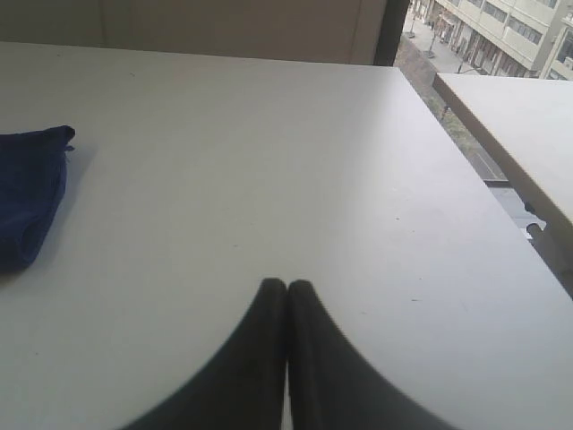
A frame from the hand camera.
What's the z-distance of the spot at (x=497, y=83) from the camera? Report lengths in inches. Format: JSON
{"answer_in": 28.5}
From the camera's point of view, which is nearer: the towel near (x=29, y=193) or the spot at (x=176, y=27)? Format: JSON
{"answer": "towel near (x=29, y=193)"}
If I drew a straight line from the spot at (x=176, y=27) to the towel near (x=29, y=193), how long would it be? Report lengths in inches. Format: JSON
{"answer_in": 23.7}
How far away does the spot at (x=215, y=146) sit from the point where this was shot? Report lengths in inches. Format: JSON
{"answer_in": 18.4}
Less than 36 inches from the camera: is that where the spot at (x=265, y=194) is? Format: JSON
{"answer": true}
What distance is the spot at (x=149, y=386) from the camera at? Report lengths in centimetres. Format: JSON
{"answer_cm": 25.3}
